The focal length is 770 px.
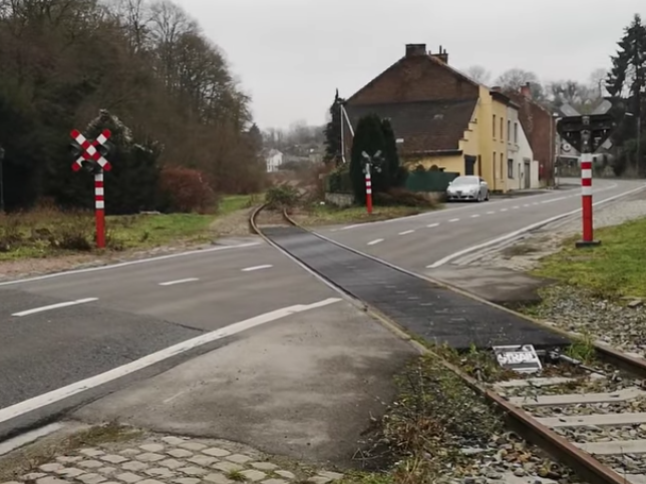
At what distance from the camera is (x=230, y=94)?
65532mm

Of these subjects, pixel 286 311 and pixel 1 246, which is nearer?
pixel 286 311

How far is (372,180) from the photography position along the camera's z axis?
3508 centimetres

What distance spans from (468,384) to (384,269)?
28.3 feet

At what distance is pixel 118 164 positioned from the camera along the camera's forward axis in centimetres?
3550

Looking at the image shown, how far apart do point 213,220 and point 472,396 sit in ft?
87.8

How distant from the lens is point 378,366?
7387 mm

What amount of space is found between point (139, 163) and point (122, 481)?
32.9 m

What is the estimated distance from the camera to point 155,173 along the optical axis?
1452 inches

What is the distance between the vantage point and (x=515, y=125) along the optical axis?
6523 cm

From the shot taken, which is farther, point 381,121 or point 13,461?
point 381,121

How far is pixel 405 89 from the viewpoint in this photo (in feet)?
188

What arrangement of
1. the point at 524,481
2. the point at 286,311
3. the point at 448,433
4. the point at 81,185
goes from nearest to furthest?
the point at 524,481
the point at 448,433
the point at 286,311
the point at 81,185

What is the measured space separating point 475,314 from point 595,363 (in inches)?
98.3

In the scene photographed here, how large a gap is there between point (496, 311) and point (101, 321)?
198 inches

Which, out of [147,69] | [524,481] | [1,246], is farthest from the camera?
[147,69]

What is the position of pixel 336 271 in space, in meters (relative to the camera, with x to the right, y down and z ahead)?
(0.27, 0.57, 15.08)

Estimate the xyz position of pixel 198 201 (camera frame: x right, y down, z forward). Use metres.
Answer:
(-6.30, -2.03, 39.30)

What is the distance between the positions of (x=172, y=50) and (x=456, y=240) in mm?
46625

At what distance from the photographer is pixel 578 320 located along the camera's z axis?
9.50 meters

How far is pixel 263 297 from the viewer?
11886mm

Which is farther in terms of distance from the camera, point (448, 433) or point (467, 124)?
point (467, 124)

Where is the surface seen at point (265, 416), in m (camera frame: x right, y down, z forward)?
(-0.43, 1.31, 5.83)
